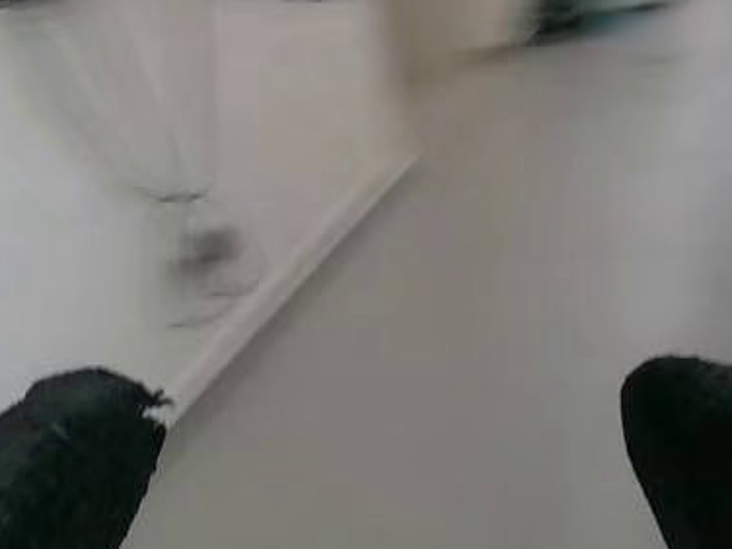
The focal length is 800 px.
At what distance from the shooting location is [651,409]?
9.5 cm

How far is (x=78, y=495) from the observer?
3.01 inches

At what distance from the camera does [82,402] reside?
83mm

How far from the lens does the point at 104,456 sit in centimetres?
8.3

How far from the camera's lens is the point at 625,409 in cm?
10.3

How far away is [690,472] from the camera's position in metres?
0.087

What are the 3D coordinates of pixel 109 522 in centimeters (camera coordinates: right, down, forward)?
(-2.8, 2.7, 8.4)

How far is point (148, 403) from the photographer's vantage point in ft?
0.327

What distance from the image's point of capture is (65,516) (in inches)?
2.87

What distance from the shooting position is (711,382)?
0.088m
